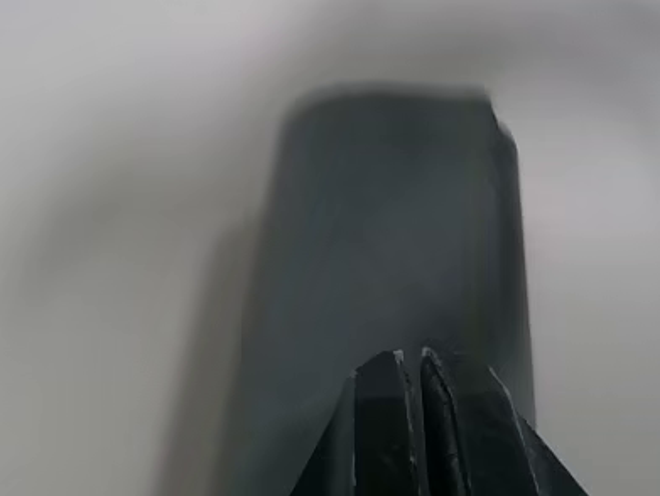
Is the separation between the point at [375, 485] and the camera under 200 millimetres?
Yes.
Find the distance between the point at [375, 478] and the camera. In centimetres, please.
The depth is 6.3 centimetres.
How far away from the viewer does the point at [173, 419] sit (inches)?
5.9 inches, roughly.
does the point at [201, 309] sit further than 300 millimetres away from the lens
No.
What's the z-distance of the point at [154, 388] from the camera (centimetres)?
I'd say 15.6 centimetres.
